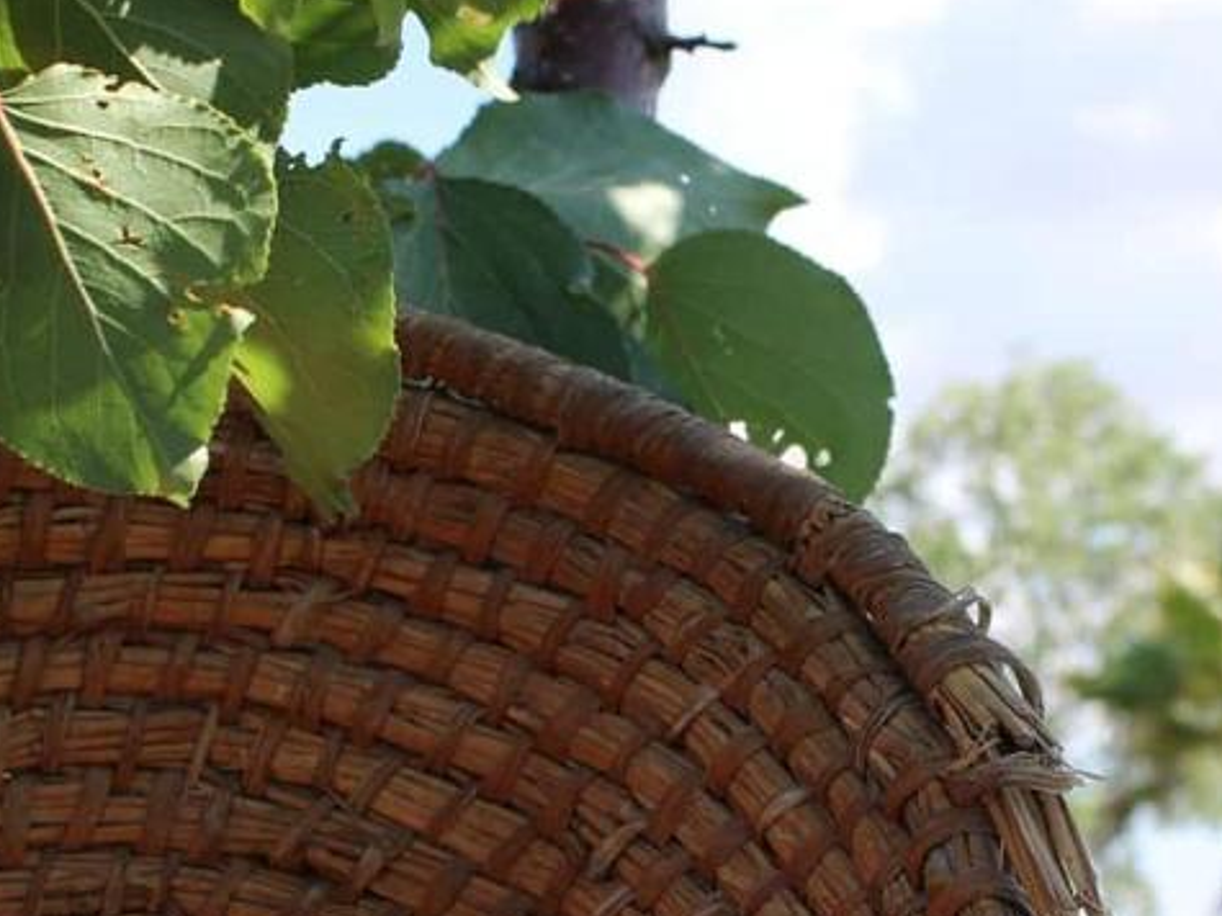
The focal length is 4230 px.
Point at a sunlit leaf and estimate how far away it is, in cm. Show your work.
Location: (325, 330)
Edge pixels: (322, 510), (325, 163)
Size in pixels = √((325 − 322)² + (510 − 163)²) = 347 px
True size ≈ 5.5 cm
Distance from the camera = focal length × true size ÷ size in pixels = 4230 × 5.5 ÷ 347 = 67.0 cm
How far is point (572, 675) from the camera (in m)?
0.832
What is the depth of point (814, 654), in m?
0.770
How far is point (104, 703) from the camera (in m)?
0.860
